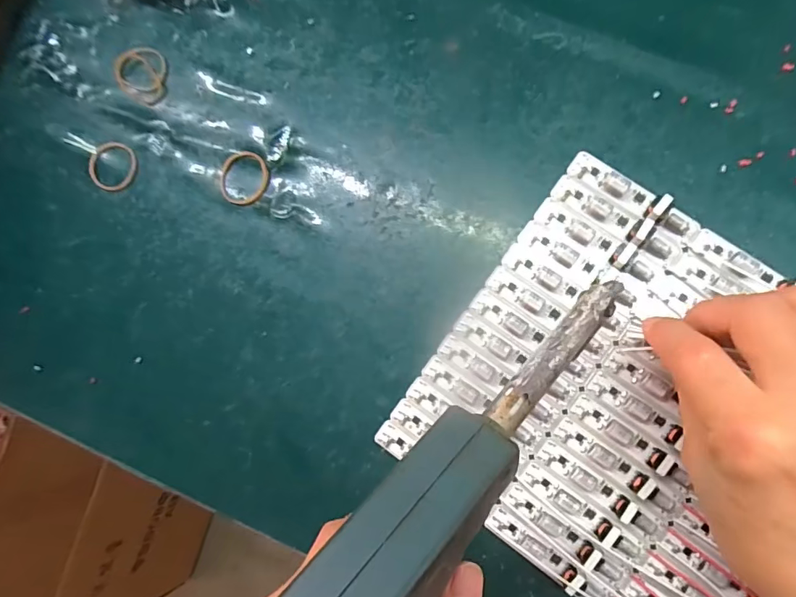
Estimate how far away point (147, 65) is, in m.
0.296
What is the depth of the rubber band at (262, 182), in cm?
28.4
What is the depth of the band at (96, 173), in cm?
29.7
